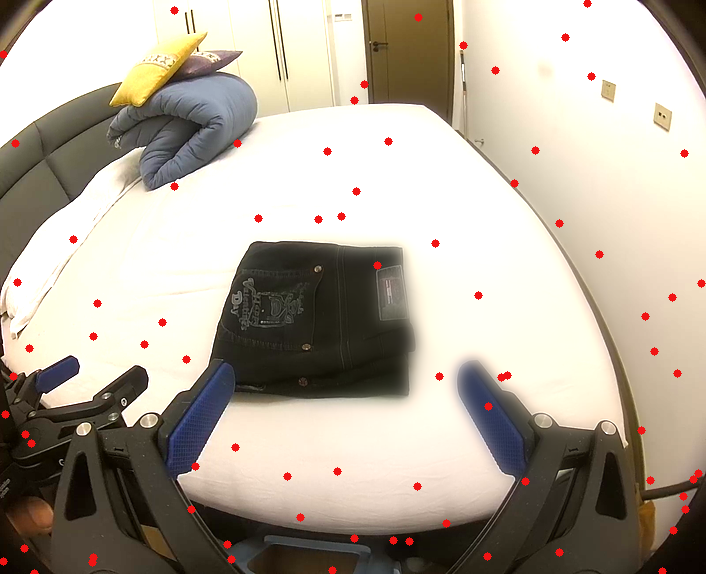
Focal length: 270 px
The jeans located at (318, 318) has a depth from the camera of 13.5 inches.
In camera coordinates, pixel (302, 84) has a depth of 84.2 inches.
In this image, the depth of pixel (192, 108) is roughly 29.6 inches.
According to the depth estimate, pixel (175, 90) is 27.9 inches from the camera.
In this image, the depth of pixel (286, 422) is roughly 11.2 inches.
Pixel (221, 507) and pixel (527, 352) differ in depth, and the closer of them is pixel (221, 507).
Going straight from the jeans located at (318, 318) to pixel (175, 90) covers 44.2 inches.
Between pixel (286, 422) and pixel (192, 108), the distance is 43.4 inches.
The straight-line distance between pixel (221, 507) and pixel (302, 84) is 118.5 inches.
